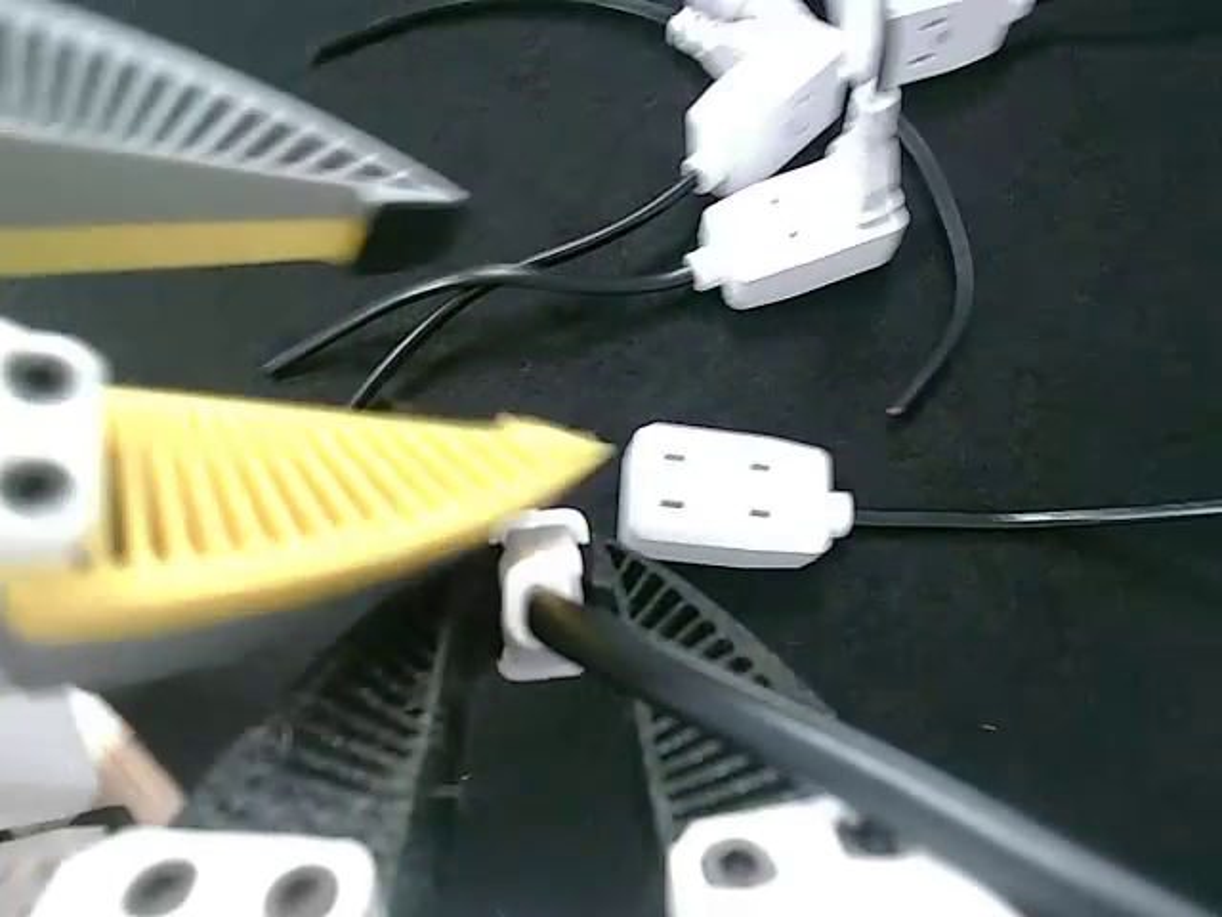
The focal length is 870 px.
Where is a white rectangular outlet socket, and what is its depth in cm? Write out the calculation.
Pixel: (736, 501)
Edge pixels: (730, 565), (743, 432)
Apparent size = sqrt((743 - 730)^2 + (565 - 432)^2) = 134 px
True size ≈ 3.3 cm
Depth = focal length * true size / apparent size = 870 * 3.3 / 134 = 21.4 cm
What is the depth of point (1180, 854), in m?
0.193
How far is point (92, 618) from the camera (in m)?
0.076
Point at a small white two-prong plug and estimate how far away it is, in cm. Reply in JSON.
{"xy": [527, 570], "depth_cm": 11.6}
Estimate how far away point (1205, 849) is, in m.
0.193
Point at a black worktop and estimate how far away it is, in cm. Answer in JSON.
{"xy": [1070, 669], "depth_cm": 20.9}
